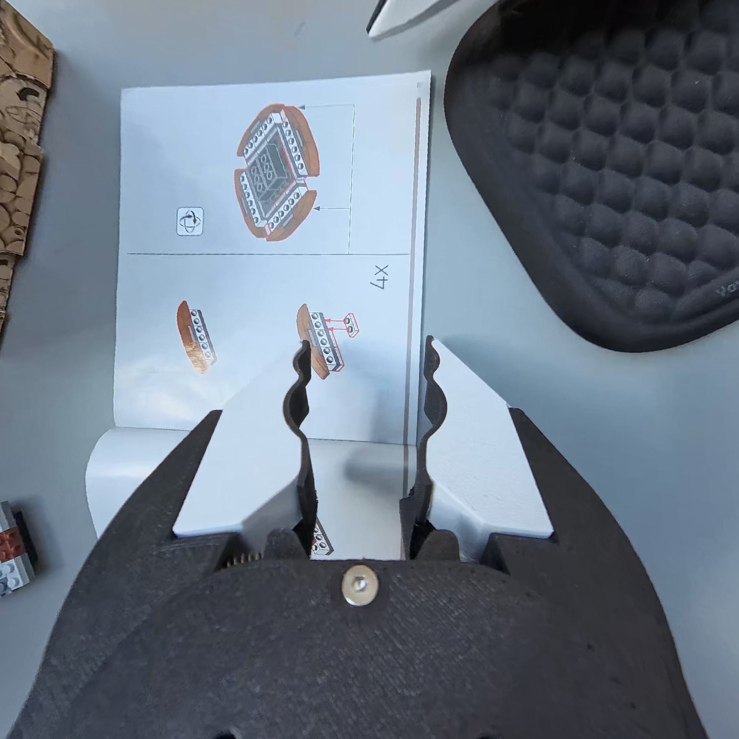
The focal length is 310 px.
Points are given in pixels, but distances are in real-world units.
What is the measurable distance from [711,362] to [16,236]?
0.381 meters

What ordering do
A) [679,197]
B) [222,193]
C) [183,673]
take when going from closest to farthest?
[183,673]
[679,197]
[222,193]

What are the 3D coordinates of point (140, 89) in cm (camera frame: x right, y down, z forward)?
(-13.3, -16.3, 18.0)

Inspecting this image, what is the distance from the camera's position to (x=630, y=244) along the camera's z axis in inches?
5.40

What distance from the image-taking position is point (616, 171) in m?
0.138

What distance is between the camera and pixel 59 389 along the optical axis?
0.612 feet

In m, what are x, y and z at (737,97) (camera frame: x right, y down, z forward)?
(0.157, -0.116, 0.132)

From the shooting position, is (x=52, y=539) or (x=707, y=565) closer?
(x=707, y=565)

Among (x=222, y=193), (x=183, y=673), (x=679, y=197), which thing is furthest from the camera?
(x=222, y=193)

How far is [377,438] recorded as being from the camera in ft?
0.550

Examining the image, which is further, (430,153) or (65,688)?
(430,153)

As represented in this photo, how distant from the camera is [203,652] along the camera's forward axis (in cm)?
4.3

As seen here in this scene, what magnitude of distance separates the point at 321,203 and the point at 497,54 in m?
0.104

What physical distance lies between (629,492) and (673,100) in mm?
180

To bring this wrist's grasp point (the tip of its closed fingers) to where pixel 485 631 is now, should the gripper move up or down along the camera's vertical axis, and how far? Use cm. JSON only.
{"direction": "down", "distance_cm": 5.3}

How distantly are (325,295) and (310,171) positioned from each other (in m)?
0.068

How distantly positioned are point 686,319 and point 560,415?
65mm

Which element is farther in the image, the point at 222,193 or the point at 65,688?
the point at 222,193

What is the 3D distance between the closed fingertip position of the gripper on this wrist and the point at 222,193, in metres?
0.121

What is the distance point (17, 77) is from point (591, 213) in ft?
1.009

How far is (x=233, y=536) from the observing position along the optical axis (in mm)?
62

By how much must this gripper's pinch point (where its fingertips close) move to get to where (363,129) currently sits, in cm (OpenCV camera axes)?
(-0.2, -11.5, 1.4)

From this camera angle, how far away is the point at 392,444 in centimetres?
16.7

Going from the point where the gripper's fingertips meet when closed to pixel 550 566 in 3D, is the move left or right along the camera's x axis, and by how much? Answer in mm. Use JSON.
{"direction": "right", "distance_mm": 33}

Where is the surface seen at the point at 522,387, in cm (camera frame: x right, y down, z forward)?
(7.9, 0.9, 16.0)

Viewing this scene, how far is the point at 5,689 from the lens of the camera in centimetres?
19.3

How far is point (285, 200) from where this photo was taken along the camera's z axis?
6.76 inches
